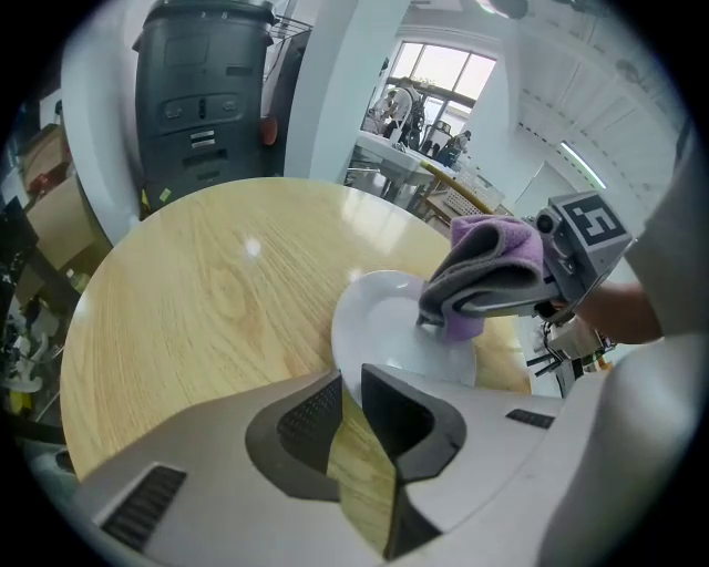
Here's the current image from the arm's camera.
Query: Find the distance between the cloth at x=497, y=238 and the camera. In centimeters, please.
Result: About 8.1 cm
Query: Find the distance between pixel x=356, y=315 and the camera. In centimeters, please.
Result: About 14.3 cm
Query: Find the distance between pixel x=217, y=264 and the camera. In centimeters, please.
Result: About 13.2 cm
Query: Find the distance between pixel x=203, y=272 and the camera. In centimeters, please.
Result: About 12.1 cm
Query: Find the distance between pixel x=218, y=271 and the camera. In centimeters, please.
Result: About 12.8 cm
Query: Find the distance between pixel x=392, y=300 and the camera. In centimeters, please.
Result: About 16.9 cm
